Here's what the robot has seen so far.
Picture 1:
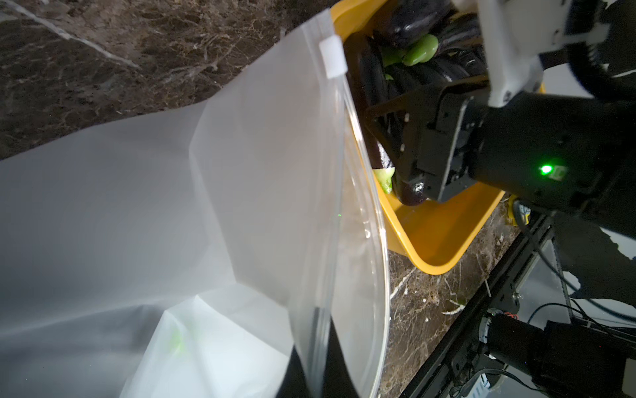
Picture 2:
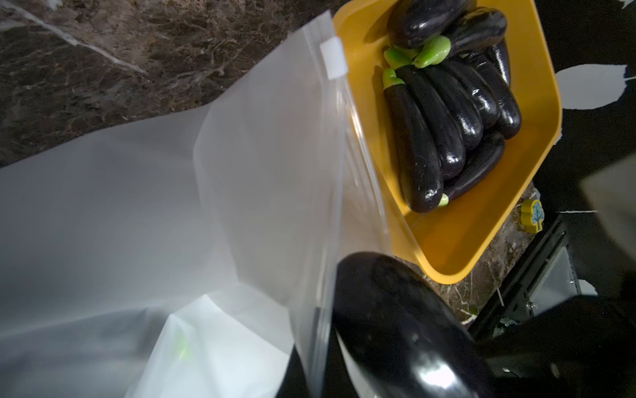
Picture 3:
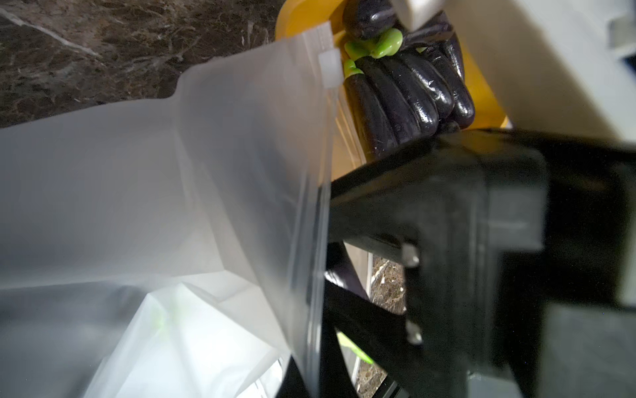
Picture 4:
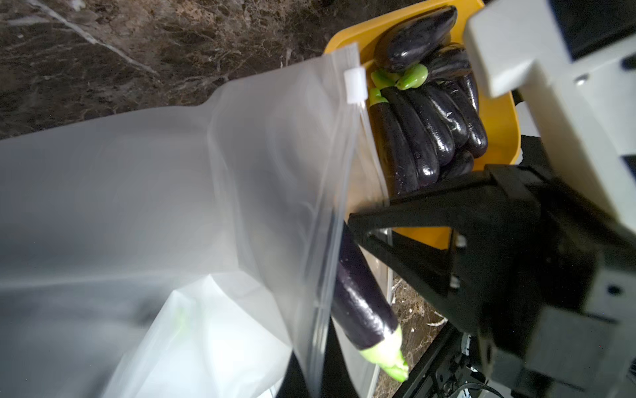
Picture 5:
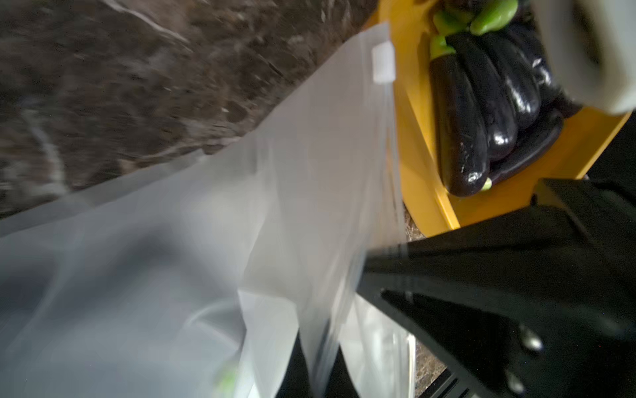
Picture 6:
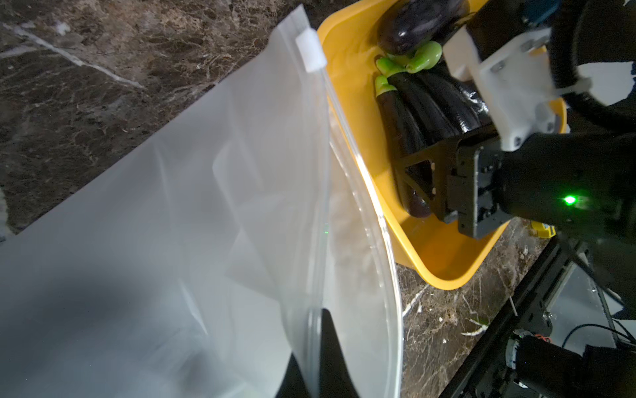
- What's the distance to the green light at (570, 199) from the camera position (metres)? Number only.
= 0.114
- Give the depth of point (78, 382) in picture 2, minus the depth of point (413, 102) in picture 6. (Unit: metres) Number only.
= -0.109
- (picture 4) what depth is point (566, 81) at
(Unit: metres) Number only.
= 0.069
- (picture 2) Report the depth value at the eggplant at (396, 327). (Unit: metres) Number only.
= 0.066
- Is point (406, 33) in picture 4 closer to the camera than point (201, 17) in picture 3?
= no
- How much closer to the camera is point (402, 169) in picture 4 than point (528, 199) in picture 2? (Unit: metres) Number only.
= 0.143
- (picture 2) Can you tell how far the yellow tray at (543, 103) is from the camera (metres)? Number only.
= 0.331
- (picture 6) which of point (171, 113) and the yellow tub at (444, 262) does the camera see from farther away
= yellow tub at (444, 262)
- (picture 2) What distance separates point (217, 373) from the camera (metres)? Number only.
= 0.174
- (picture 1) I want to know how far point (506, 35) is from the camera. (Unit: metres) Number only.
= 0.106
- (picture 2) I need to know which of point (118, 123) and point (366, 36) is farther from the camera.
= point (366, 36)
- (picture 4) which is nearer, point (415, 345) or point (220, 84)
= point (220, 84)
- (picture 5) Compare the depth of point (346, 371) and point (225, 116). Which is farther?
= point (225, 116)
